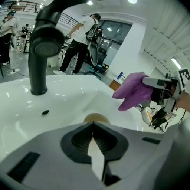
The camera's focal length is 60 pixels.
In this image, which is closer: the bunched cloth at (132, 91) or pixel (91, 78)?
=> the bunched cloth at (132, 91)
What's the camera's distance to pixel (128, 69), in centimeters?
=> 273.3 cm
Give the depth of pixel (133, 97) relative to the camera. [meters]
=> 0.174 m
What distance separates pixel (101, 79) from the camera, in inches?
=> 89.6 in
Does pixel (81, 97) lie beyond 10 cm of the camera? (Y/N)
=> Y
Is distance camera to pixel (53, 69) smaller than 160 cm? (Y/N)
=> Y
